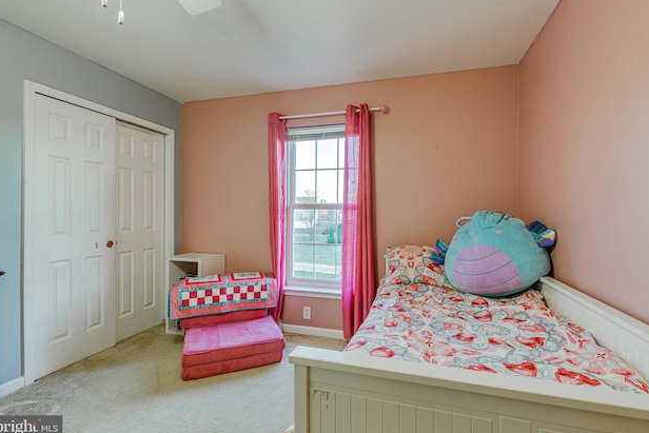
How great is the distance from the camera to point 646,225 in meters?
1.03

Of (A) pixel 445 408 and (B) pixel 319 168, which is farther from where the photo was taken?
(B) pixel 319 168

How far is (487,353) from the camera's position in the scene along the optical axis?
3.62ft

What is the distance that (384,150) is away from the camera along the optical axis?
104 inches

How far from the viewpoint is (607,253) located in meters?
1.25

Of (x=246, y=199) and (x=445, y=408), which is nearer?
(x=445, y=408)

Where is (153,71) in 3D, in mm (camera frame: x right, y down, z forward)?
(-1456, -1238, 2529)

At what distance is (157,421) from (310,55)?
257cm

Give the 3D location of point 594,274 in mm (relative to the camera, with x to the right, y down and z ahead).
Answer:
(1225, 262, 1339)

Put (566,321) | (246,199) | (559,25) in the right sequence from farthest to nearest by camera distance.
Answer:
(246,199), (559,25), (566,321)

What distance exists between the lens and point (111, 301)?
2600 mm

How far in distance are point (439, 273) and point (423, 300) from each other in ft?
1.26

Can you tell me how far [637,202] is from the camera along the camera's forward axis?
107 centimetres

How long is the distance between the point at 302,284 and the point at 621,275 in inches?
91.0

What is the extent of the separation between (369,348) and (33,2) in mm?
2595

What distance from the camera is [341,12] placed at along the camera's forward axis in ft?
5.80

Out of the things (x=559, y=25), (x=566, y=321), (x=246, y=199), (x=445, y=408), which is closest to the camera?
(x=445, y=408)

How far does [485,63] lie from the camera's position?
7.71 ft

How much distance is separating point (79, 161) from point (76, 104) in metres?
0.43

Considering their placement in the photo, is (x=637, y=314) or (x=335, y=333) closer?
(x=637, y=314)

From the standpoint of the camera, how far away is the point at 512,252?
5.54 feet

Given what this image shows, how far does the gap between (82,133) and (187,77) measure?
942 millimetres

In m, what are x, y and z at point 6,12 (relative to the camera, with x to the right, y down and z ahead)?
(-1.91, -1.23, 1.79)
